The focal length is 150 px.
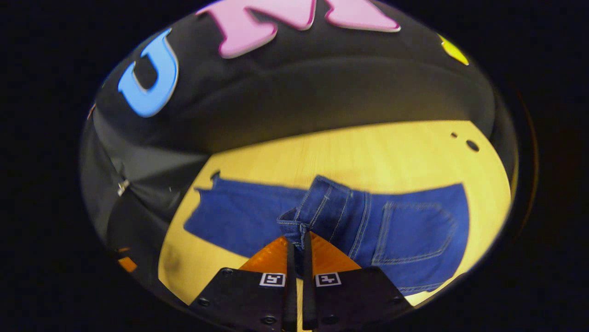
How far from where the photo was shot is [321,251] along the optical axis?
99mm

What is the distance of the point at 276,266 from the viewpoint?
0.077 meters

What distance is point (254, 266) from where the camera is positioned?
7.6 cm

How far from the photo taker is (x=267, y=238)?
248 millimetres

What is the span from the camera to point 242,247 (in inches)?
9.55

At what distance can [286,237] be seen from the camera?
12.8 cm

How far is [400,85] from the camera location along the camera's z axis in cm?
21.6

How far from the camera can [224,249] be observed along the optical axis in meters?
0.250

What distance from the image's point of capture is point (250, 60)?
20.4cm
